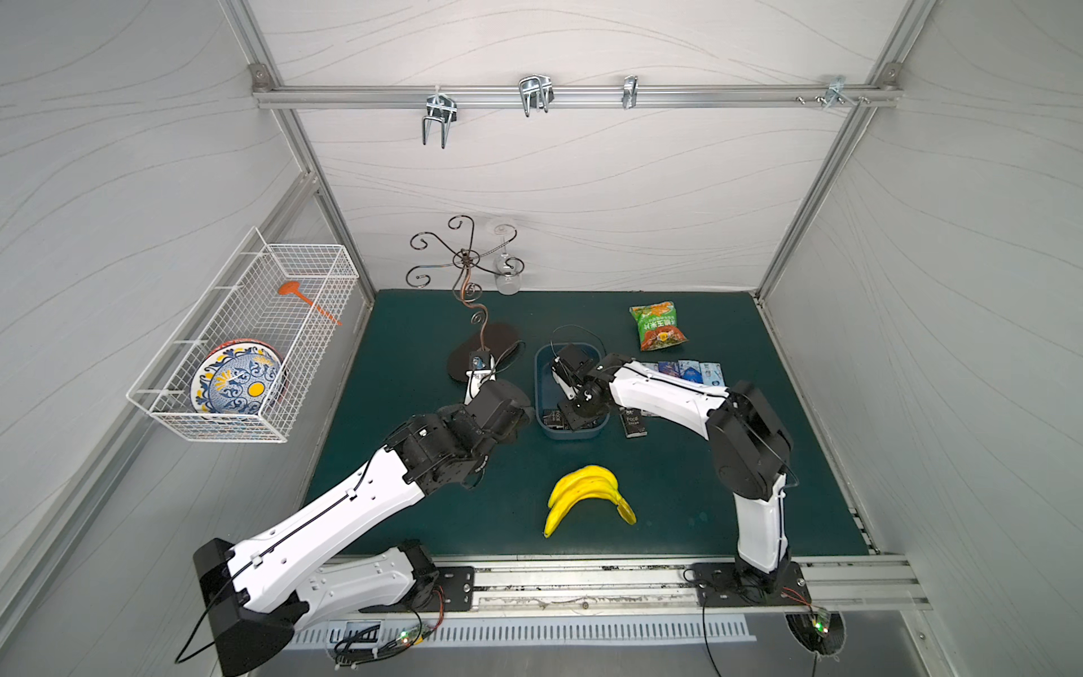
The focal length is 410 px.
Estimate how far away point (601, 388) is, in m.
0.676
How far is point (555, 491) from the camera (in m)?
0.822
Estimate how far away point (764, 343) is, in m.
1.128
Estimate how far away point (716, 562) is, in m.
0.781
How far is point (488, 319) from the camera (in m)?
1.014
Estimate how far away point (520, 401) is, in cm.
54.3
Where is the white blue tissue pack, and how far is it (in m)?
(712, 373), 1.026 m
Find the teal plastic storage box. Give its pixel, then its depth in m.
(548, 393), 1.012 m
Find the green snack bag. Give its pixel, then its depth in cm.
(657, 326), 109.7 cm
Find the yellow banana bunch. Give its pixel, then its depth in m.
(597, 482), 0.822 m
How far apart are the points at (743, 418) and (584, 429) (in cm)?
33.5
